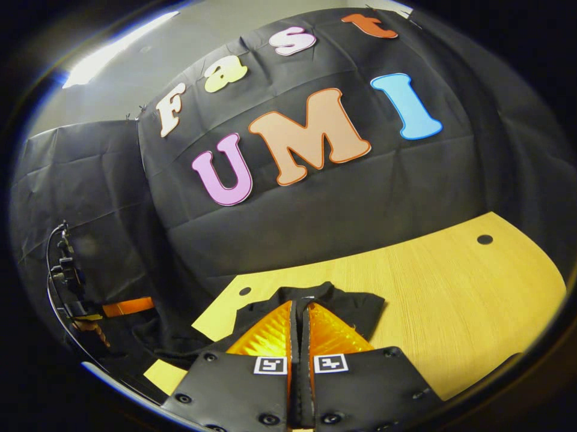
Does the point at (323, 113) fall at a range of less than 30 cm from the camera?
Nope
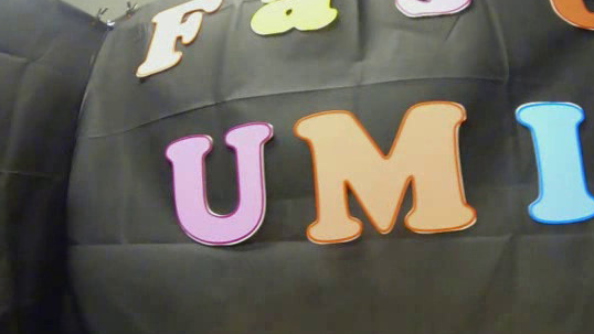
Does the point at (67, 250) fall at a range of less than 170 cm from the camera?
Yep
